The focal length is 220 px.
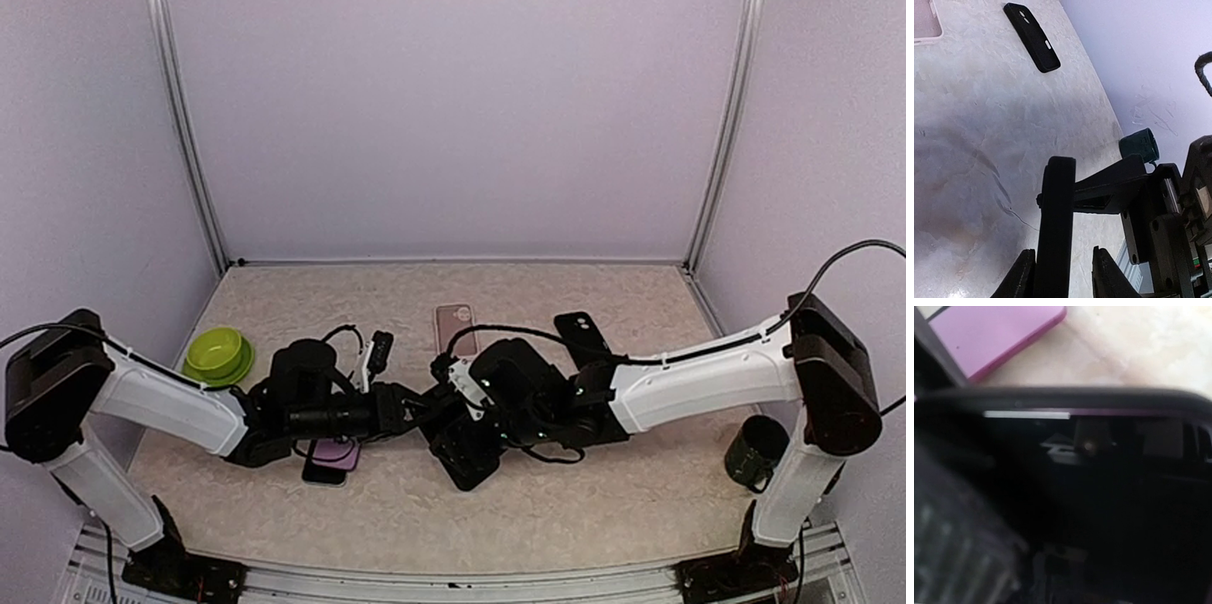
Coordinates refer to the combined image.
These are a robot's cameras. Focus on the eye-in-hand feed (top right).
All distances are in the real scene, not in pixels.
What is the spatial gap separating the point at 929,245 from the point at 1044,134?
8.34 inches

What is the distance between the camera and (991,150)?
0.224 metres

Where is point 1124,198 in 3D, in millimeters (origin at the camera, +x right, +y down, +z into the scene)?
(48, 39, 165)

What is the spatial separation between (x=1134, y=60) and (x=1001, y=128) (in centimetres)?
54.9

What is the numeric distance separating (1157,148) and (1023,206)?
0.456m

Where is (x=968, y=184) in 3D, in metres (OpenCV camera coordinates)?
(-0.087, 0.033, 0.188)

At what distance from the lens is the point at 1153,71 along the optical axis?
0.616 m

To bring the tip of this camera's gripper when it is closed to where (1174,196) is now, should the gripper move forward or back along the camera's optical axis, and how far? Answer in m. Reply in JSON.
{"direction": "forward", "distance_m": 0.041}

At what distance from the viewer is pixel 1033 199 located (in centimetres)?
25.2

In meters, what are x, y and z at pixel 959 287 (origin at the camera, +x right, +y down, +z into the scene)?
(-0.085, 0.114, 0.142)

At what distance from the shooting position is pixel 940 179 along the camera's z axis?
0.166 metres

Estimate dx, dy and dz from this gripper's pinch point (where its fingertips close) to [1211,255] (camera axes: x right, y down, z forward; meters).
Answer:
(0.091, 0.015, 0.009)

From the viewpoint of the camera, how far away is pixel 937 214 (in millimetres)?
153

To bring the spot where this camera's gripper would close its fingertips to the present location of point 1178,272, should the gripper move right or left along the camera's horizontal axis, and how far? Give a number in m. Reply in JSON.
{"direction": "right", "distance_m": 0.065}

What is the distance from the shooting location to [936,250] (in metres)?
0.140

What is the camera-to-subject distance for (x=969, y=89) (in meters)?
0.222

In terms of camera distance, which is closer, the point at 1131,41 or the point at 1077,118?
the point at 1077,118

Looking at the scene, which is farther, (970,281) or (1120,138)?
(1120,138)

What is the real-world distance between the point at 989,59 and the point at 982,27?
0.061m

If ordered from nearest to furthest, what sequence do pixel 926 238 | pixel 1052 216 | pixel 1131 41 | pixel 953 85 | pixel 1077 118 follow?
pixel 1052 216, pixel 926 238, pixel 953 85, pixel 1077 118, pixel 1131 41

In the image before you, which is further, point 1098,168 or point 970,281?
point 1098,168

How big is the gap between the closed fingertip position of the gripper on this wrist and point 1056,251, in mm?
20

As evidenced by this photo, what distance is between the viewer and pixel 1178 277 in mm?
97

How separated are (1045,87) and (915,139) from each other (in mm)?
238

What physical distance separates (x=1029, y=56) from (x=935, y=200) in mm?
279

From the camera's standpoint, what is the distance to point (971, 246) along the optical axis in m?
0.168

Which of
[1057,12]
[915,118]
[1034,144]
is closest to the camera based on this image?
[915,118]
